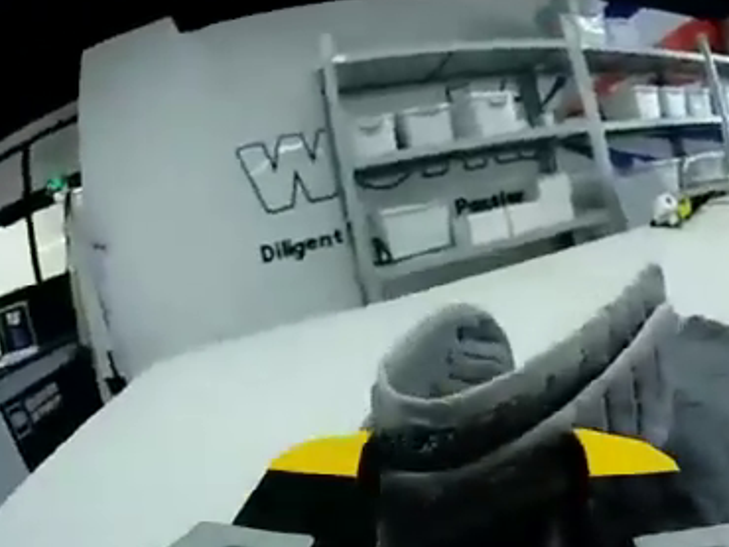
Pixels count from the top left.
Q1. Relative to the camera, is the surface at <337, 73> nearer than the surface at <306, 87>? Return JSON.
A1. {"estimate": true}

Q2. How far is the surface at <337, 73> from the surface at <306, 87>? Report lengths in metres. Return JSON.
A2. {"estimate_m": 0.49}

Q3. Distance of the surface at <438, 241> from the lens? Report lengths in metres. Return JSON.
A3. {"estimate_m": 2.34}

Q4. Depth to the surface at <521, 148>, please. Report lengths in metres. Return JSON.
A4. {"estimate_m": 2.72}

Q5. Checking: how far is the surface at <536, 250> from my camera right now? Report lengths in metres. Return JSON.
A5. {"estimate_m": 2.73}

